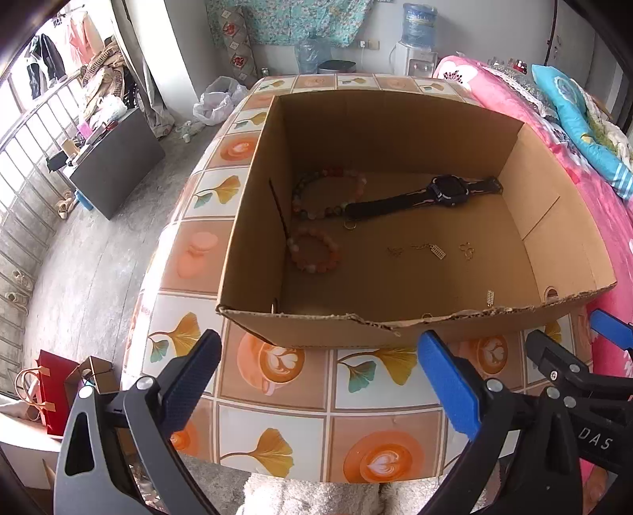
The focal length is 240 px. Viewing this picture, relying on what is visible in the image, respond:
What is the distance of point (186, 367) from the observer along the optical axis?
0.249ft

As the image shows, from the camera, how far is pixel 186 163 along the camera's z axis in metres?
1.098

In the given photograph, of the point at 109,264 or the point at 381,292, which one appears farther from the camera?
the point at 109,264

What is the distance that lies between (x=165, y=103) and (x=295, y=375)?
189.0cm

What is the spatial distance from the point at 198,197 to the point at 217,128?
1.294m

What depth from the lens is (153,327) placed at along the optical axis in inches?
8.23

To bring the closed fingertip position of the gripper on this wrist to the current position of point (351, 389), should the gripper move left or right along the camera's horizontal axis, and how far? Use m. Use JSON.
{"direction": "right", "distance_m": 0.028}

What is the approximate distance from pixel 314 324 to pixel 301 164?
224 mm

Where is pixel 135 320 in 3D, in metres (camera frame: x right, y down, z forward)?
(-0.208, 0.061, 0.218)

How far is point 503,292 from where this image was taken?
196 millimetres

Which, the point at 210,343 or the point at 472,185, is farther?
the point at 472,185

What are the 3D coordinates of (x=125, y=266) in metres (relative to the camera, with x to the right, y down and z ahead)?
(-0.842, -0.005, 0.830)

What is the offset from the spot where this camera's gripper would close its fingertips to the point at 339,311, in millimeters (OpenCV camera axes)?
(19, 3, 74)

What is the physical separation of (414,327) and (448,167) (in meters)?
0.252

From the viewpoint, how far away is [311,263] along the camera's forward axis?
225mm

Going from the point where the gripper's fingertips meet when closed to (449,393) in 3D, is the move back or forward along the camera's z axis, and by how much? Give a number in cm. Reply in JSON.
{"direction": "back", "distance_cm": 5.7}

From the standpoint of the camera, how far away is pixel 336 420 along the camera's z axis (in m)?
0.165

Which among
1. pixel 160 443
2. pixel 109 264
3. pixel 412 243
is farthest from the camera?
pixel 109 264

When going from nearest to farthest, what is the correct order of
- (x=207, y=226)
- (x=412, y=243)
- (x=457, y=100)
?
(x=412, y=243) < (x=207, y=226) < (x=457, y=100)

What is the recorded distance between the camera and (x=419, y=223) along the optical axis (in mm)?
239

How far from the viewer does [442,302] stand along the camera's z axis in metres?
0.199

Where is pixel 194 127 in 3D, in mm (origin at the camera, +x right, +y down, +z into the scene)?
(-788, -893, 1231)

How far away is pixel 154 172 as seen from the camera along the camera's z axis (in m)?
1.106

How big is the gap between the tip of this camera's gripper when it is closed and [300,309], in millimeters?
79

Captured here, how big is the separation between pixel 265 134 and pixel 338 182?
0.129m

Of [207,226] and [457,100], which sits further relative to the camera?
[457,100]

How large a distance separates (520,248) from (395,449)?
10.08 inches
